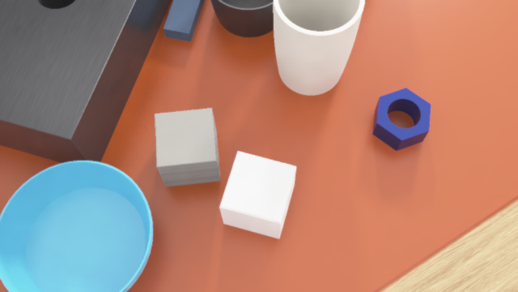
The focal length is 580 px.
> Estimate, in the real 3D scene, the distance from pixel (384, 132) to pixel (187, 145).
approx. 146 millimetres
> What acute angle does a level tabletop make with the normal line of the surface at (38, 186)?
approx. 13°
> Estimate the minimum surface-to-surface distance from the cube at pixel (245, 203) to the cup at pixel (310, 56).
approx. 73 millimetres
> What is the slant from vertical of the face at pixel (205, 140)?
approx. 90°
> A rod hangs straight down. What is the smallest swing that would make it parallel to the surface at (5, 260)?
approx. 12°
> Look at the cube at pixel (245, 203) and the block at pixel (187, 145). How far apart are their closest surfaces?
approx. 12 millimetres
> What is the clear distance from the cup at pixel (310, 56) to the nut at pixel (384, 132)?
approx. 35 millimetres
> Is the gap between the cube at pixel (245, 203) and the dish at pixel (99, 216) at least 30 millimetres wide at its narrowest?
yep
